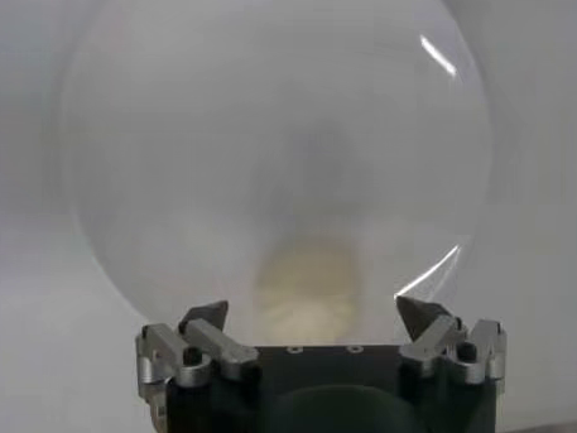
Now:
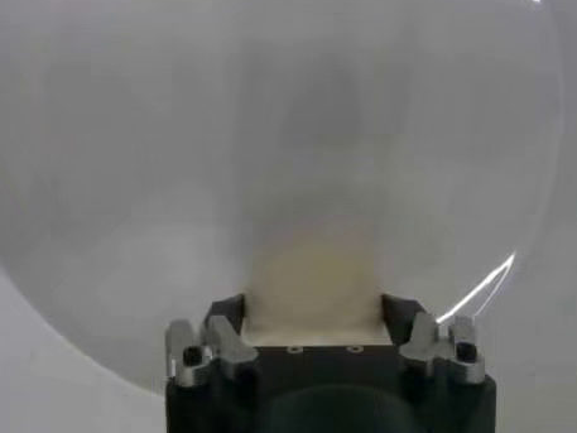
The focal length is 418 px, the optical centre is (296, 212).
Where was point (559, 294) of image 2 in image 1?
[489, 293]
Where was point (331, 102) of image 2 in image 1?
[326, 143]
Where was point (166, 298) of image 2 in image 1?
[200, 278]
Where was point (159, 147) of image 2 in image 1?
[203, 169]
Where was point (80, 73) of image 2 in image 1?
[153, 115]
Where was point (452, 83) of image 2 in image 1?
[412, 134]
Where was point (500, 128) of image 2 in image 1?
[446, 167]
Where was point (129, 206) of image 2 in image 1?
[179, 210]
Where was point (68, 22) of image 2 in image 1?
[149, 80]
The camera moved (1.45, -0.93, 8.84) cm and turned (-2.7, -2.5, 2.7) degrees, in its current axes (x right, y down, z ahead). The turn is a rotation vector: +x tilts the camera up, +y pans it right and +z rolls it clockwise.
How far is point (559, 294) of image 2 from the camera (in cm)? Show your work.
Same point in image 1: (489, 293)
Lens distortion: small
Without the rotation = (489, 293) rotated by (2.7, 2.5, -2.7) degrees = (513, 265)
Parallax in x = 513 - 559 = -46 px
Pixels from centre = 513 - 296 = 217 px
Depth = (focal length * move right - pixels from centre * move ahead) / parallax = (418 * 1.45 - 217 * 8.84) / (-46) = (606.1 - 1918.28) / (-46) = -1312.18 / (-46) = 28.5 cm
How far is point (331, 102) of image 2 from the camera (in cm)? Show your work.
Same point in image 1: (326, 143)
Lens distortion: small
Without the rotation = (326, 143) rotated by (2.7, 2.5, -2.7) degrees = (341, 120)
Parallax in y = 120 - 102 = 18 px
Pixels from centre = 120 - 212 = -92 px
Depth = (focal length * move down - pixels from centre * move ahead) / parallax = (418 * (-0.93) - (-92) * 8.84) / 18 = (-388.74 - (-813.28)) / 18 = 424.54 / 18 = 23.6 cm
